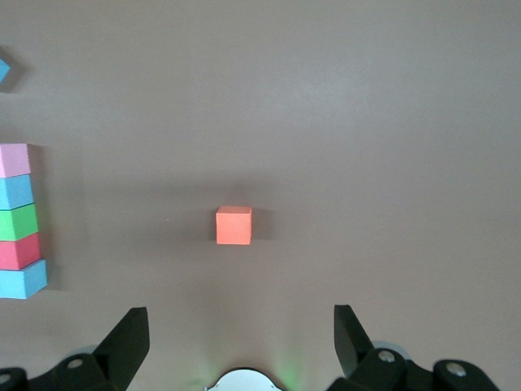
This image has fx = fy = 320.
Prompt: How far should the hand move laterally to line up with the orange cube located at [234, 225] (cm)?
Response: left: 3.8

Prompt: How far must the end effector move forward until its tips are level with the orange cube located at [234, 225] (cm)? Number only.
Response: 41.7

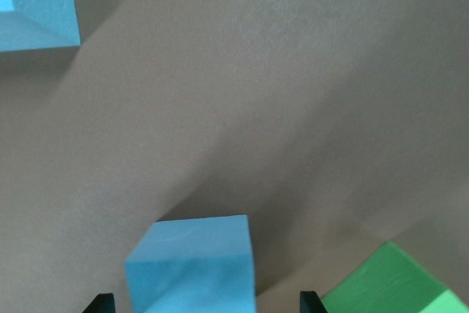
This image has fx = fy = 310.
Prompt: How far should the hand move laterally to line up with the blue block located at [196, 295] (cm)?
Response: left: 0.4

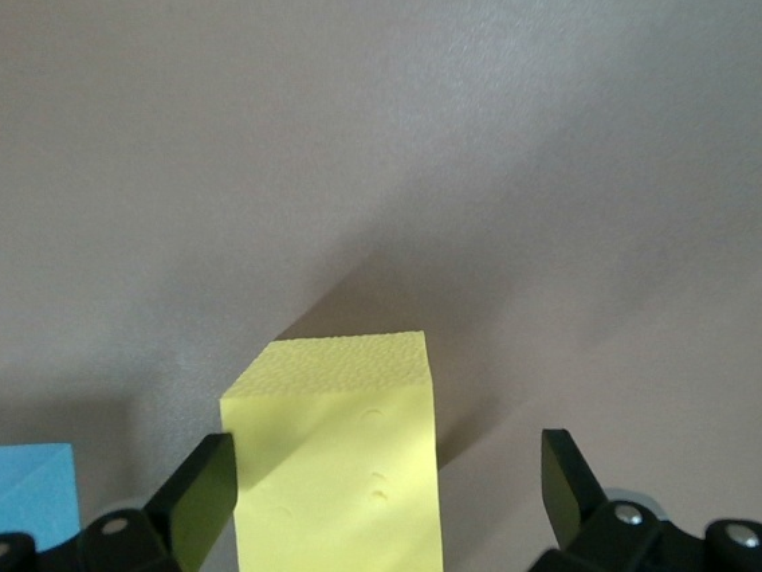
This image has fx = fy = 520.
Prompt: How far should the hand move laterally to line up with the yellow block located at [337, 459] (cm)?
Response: left: 1.4

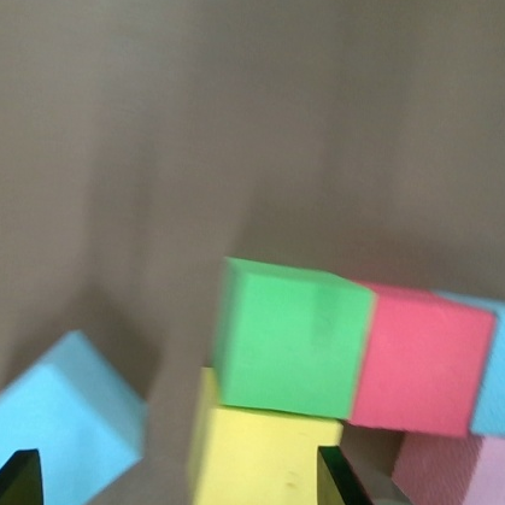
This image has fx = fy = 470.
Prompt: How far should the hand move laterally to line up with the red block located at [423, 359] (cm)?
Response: right: 11.0

